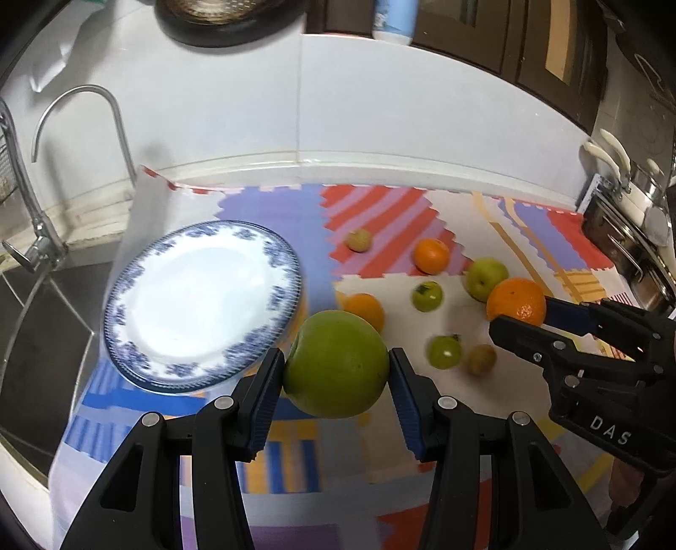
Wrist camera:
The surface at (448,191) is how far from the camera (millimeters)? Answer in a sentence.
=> It's roughly 414 mm from the lens.
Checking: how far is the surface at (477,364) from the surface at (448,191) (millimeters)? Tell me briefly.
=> 339 mm or so.
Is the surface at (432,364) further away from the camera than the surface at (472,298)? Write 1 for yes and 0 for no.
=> 0
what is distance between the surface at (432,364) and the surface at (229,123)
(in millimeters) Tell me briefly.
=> About 394 mm.
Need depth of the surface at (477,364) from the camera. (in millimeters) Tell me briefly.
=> About 188 mm.
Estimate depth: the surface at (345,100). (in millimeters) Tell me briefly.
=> Close to 300 mm.
